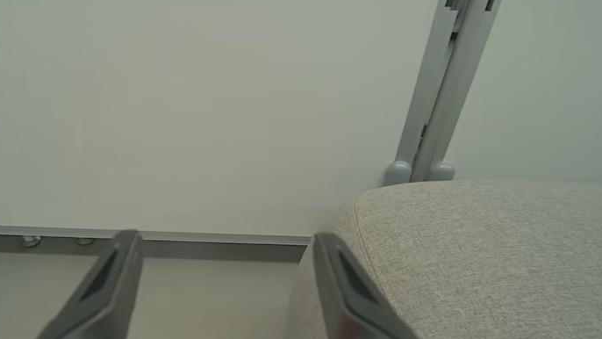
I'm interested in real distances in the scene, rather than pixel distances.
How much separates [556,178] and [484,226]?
0.499 meters

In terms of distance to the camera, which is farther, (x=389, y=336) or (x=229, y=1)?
(x=229, y=1)

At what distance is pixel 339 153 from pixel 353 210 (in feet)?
0.968

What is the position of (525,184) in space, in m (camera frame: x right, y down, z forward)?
(0.210, 0.017, 0.458)

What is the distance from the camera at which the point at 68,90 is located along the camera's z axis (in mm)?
597

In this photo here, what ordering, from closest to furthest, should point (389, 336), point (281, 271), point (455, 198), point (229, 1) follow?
point (389, 336) < point (455, 198) < point (229, 1) < point (281, 271)

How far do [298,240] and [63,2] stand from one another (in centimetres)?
53.5

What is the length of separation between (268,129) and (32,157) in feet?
1.266

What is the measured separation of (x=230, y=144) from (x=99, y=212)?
0.266 meters

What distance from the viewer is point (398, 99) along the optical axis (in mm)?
693

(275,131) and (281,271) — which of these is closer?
(275,131)

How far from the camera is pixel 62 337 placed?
67 mm

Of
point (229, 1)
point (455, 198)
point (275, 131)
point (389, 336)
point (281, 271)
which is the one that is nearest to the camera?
point (389, 336)

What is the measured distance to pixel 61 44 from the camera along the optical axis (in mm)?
567

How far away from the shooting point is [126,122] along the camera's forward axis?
0.637 meters

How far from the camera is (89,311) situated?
74mm

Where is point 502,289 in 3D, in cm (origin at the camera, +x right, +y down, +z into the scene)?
(13.3, 8.1, 31.2)

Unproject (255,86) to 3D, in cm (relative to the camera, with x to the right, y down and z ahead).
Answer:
(-6.7, -12.1, 64.6)

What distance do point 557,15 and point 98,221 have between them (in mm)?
758

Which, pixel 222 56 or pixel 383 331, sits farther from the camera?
pixel 222 56

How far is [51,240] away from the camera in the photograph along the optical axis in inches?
30.94

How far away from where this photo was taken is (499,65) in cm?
68.9

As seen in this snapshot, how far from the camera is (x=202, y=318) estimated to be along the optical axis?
2.217ft
